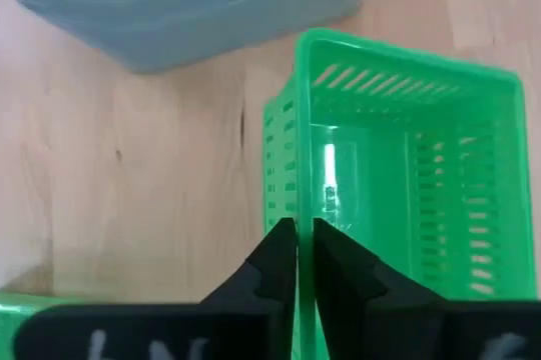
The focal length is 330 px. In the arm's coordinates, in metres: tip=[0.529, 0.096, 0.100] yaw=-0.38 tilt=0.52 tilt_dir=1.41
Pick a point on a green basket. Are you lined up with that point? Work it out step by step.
Green basket: pixel (395, 159)
Spot straight below the gripper: (310, 231)
Gap right in the image ≈ 0.052 m
Gap up in the image ≈ 0.043 m
Image right, in the arm's axes = (cos(yaw), sin(yaw)) = (cos(-0.38), sin(-0.38)) = (0.929, -0.371)
Image up, in the arm's axes = (-sin(yaw), cos(yaw)) = (0.371, 0.929)
Move = gap right · image right + gap up · image up = 0.052 · (0.929, -0.371) + 0.043 · (0.371, 0.929) = (0.064, 0.021) m
Target = tip + move = (0.529, 0.096) + (0.064, 0.021) = (0.593, 0.117) m
Length of the move = √(0.064² + 0.021²) = 0.067 m
Lined up (within 0.02 m)? 0.067 ≥ 0.02, so no
